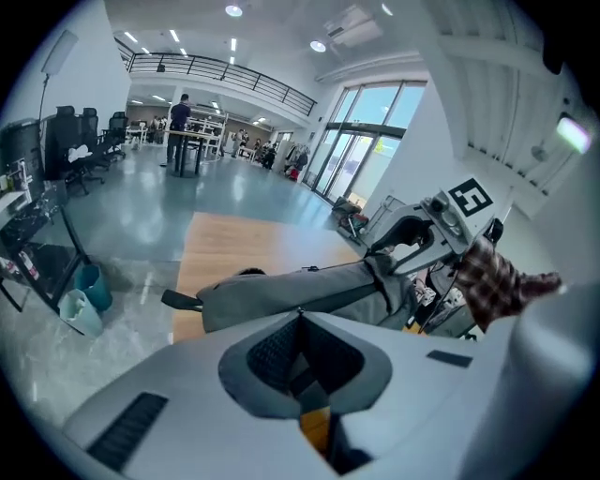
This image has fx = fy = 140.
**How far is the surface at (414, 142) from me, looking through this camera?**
206.8 centimeters

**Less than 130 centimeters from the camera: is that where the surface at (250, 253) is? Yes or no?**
yes

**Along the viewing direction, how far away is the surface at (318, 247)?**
80.5 centimeters

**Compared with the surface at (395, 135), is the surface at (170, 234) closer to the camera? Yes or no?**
yes

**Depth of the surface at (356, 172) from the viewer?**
367.0 centimeters

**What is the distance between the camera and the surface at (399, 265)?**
17.6 centimeters

